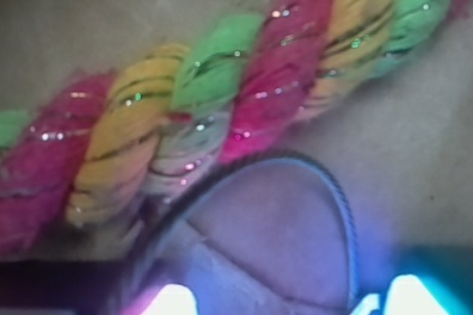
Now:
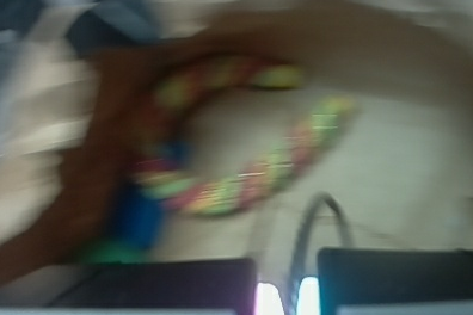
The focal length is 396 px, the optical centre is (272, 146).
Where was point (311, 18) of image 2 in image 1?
out of view
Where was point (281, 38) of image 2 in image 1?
out of view
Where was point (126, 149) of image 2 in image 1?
out of view
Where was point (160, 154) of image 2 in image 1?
out of view
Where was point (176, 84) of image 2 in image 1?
out of view
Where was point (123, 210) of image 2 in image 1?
out of view
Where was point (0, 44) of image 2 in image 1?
out of view
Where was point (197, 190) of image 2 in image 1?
out of view
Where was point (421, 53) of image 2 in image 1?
out of view
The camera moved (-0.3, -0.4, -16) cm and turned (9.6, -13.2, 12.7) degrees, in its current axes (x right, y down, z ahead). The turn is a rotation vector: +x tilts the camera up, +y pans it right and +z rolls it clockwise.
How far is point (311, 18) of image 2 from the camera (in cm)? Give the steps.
In image 1: out of view, so can't triangulate
Depth ≈ 18.6 cm
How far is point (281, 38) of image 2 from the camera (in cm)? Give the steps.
In image 1: out of view, so can't triangulate
Depth ≈ 20.7 cm
